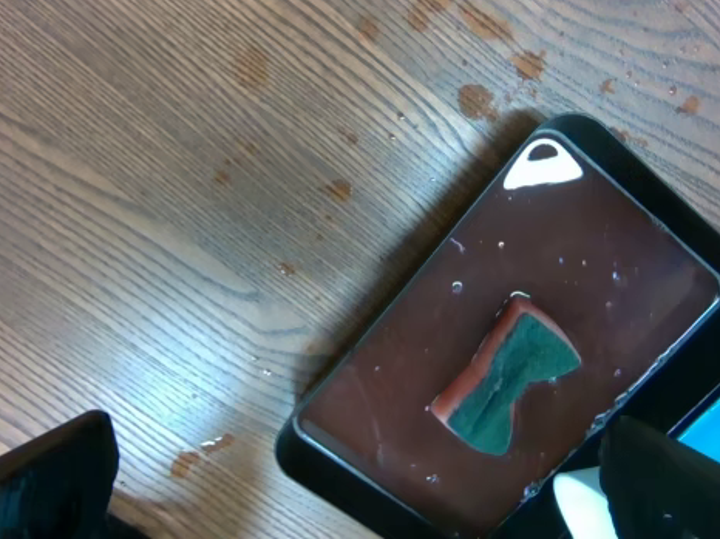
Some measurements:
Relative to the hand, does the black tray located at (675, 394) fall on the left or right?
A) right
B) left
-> A)
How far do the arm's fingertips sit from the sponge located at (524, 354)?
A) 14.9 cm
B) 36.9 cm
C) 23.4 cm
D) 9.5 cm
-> C)
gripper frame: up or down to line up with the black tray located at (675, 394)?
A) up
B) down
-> B)
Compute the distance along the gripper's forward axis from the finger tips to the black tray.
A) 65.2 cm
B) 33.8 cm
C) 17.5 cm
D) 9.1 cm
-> C)
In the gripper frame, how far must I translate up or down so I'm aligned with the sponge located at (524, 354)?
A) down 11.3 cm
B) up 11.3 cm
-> A)
